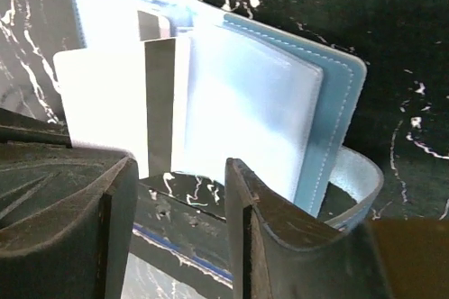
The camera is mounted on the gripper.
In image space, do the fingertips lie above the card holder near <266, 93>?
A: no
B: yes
A: no
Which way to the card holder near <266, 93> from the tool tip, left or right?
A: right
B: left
A: right
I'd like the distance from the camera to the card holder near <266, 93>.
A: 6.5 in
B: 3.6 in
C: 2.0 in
A: 6.5 in
